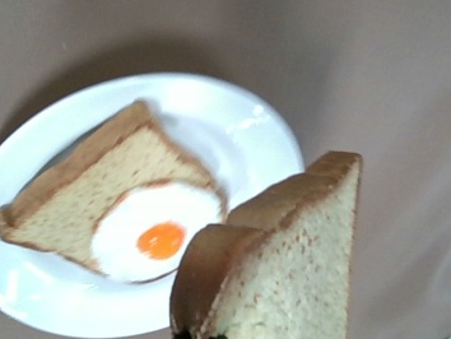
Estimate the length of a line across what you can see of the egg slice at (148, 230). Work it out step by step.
True size ≈ 9.3 cm
Endpoints: (106, 275), (192, 186)
Size in the image = √((192 - 106)² + (275 - 186)²) = 124 px
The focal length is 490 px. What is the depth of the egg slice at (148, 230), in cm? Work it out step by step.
Depth = focal length × true size / size in the image = 490 × 9.3 / 124 = 36.8 cm
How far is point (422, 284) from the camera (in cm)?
57.6
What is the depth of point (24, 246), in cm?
30.4
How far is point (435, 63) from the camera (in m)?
0.37
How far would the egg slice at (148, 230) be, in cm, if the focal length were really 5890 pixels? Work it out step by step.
Depth = focal length × true size / size in the image = 5890 × 9.3 / 124 = 441.8 cm
